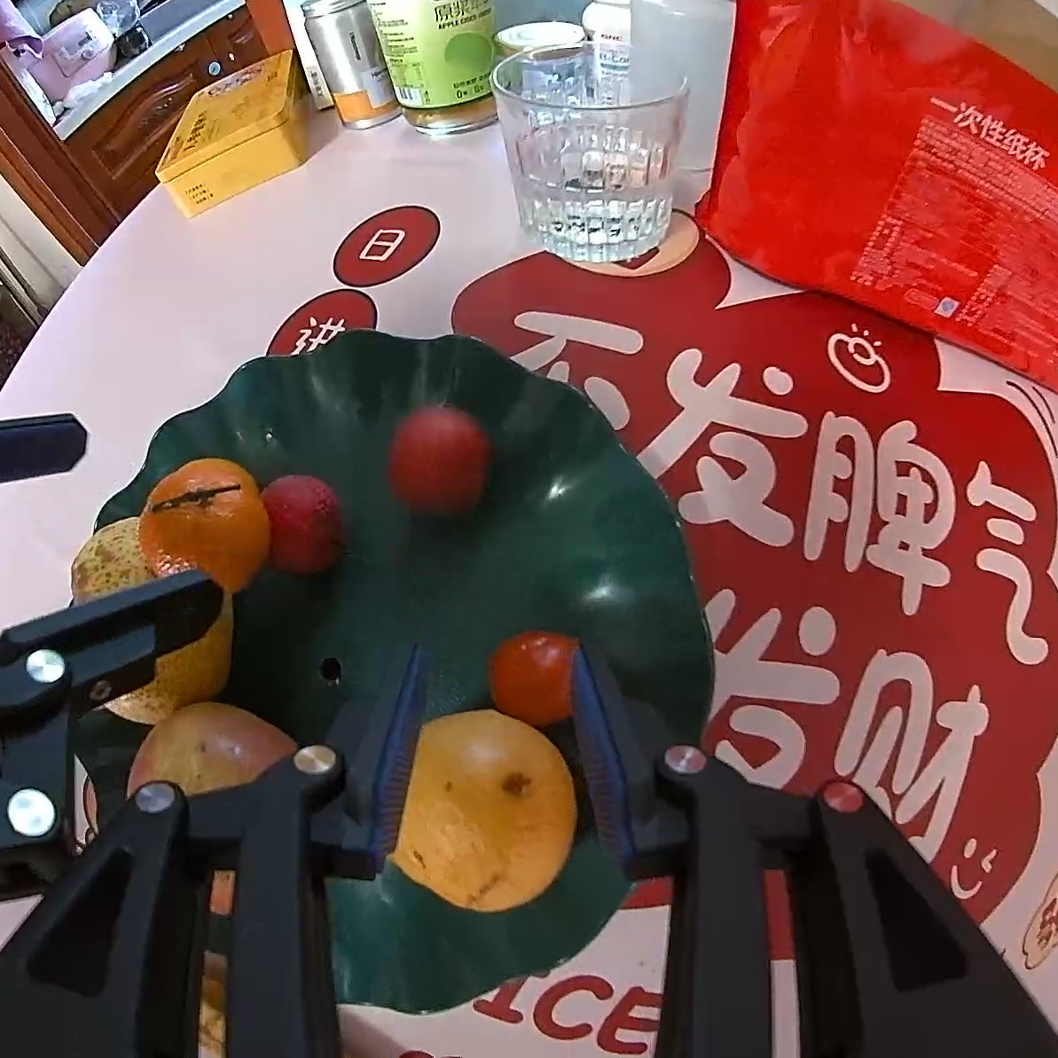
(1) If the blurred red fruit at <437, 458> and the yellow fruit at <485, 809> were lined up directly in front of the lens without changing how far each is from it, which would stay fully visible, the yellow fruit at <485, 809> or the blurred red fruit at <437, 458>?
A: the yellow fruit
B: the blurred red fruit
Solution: A: the yellow fruit
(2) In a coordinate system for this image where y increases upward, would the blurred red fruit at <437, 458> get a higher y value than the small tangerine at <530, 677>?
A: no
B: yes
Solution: B: yes
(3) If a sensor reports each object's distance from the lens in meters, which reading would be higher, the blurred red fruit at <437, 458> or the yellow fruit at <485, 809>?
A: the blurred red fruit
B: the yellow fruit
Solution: A: the blurred red fruit
